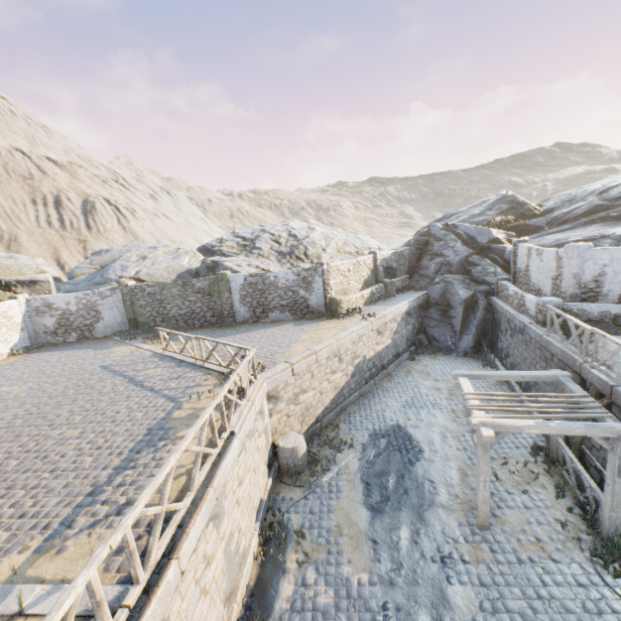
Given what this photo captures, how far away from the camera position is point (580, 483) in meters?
9.04

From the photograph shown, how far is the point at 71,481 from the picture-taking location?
6.93 metres

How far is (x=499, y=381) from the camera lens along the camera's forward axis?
51.4 feet

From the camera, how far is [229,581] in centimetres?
690

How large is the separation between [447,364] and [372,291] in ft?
21.4

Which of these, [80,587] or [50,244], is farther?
[50,244]

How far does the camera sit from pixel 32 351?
18441 millimetres

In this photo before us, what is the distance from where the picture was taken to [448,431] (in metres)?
12.4

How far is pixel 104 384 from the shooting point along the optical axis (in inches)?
482

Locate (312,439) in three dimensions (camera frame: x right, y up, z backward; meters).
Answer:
(0.10, -5.20, -12.77)

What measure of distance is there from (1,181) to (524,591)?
207ft

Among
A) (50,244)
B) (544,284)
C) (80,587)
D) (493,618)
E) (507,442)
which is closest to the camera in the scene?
(80,587)

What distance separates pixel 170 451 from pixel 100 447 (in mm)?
2032

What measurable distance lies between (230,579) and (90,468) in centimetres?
399

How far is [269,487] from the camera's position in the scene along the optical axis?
33.2 ft

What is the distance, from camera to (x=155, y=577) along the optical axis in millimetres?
4644

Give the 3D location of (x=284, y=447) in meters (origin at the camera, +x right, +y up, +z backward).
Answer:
(-0.88, -4.64, -10.73)

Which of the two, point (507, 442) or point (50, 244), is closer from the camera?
point (507, 442)

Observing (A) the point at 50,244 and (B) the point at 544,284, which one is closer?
(B) the point at 544,284

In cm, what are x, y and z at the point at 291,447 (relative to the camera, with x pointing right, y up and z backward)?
(-65, -461, -1067)

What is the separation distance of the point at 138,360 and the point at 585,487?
16.6m

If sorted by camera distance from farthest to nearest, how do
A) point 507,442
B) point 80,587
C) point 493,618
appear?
point 507,442
point 493,618
point 80,587

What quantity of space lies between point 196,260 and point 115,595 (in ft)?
72.2
